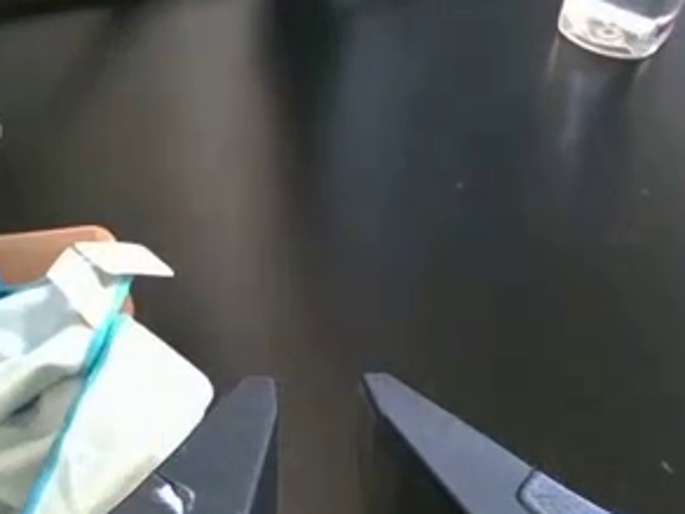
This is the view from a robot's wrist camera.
How far back from the lens is the spot at pixel x=451, y=41 (centimeters)?
60.7 centimeters
please estimate depth for the spot at pixel x=167, y=489
(Unit: centimeters)
6.8 centimeters
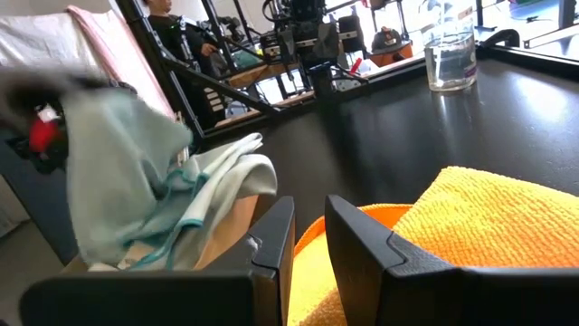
How far back from the lens is the spot at pixel x=277, y=175 (centimeters)?
50.3 centimeters
please estimate depth for the spot at pixel x=441, y=95
(Unit: centimeters)
55.7 centimeters
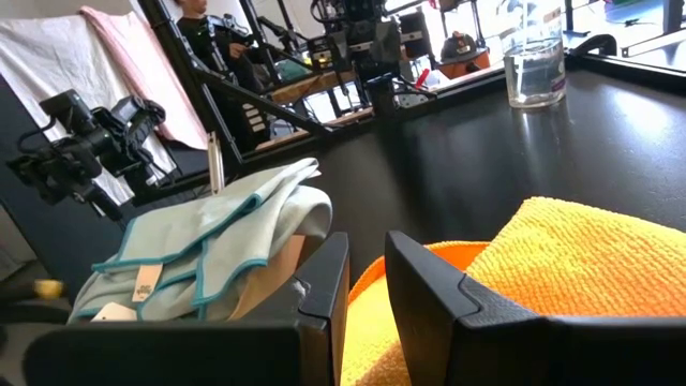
How far back from the lens is the spot at pixel x=167, y=253 (centimeters)?
35.2 centimeters
please estimate depth for the spot at pixel x=300, y=90
(Unit: centimeters)
176.6 centimeters
